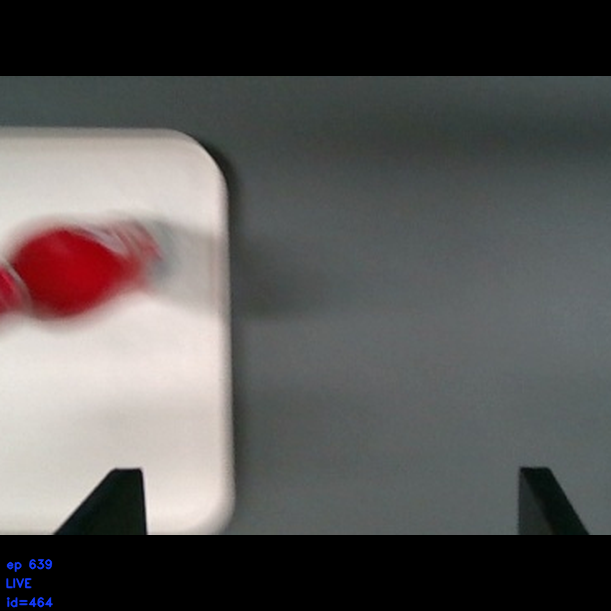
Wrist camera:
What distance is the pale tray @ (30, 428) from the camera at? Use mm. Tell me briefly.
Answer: The pale tray @ (30, 428) sits 417 millimeters from the camera.
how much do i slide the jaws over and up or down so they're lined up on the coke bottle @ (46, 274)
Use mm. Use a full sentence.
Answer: In the plane perpendicular to the gripper's axis, the tool must move to align with the coke bottle @ (46, 274) by 132 millimeters left and 32 millimeters up.
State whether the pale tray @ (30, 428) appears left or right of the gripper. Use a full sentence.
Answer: The lateral correction needed for the pale tray @ (30, 428) is to the left.
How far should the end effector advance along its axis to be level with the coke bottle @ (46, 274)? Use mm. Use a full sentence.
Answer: The gripper's remaining advance to be level with the coke bottle @ (46, 274) is 130 millimeters.
